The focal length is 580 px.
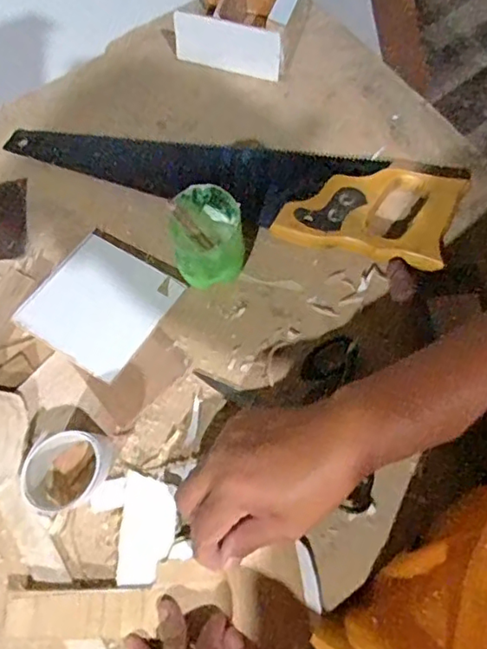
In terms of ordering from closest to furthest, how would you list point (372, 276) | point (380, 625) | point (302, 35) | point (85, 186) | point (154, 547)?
point (380, 625)
point (154, 547)
point (372, 276)
point (85, 186)
point (302, 35)

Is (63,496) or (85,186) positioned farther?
(85,186)

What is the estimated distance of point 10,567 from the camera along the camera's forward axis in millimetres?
410

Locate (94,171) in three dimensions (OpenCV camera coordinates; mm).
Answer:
(-136, -140, 527)

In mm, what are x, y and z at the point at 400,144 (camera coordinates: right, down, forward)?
(146, -168, 536)

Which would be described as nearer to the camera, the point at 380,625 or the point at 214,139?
the point at 380,625

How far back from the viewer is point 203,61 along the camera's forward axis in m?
0.579

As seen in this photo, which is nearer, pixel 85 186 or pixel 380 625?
pixel 380 625

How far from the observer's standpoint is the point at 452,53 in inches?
18.78

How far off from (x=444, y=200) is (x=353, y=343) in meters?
0.149

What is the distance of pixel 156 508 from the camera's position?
413 mm

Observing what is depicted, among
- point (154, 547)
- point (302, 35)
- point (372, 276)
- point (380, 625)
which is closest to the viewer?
point (380, 625)

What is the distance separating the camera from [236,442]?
1.204 feet

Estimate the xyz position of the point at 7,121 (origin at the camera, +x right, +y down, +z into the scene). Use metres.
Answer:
(-0.235, -0.202, 0.567)

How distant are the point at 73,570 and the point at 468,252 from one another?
1.250 ft

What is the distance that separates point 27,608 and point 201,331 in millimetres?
222

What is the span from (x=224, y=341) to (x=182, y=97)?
27.0cm

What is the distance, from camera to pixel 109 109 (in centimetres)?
56.8

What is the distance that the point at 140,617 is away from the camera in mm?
389

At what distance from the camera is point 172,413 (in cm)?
44.5

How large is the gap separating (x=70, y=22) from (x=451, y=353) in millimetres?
829

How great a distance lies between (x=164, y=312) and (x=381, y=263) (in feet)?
0.593

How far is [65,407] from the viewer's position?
44.3 centimetres
